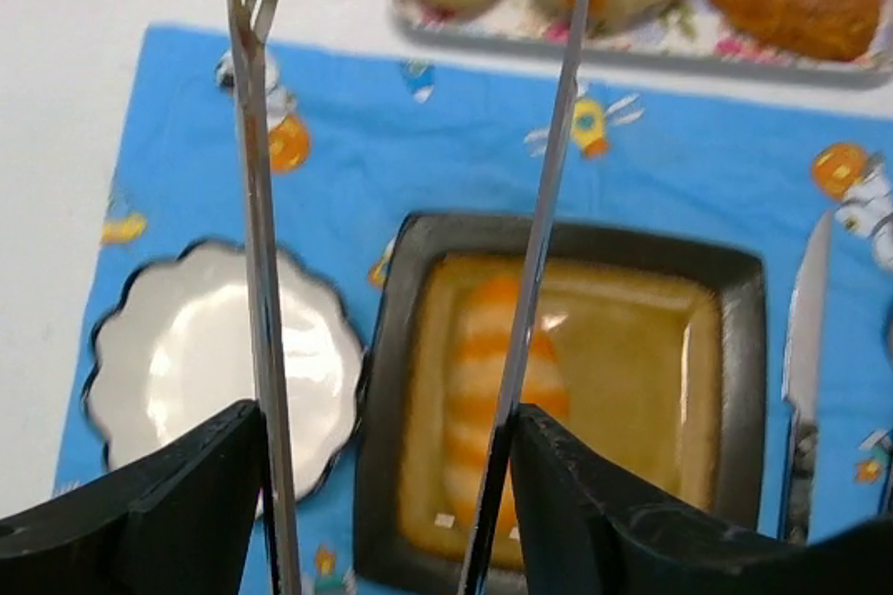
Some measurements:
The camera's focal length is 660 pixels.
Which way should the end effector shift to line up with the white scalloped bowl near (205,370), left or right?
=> left
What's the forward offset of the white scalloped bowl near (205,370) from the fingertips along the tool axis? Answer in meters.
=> roughly 0.130 m
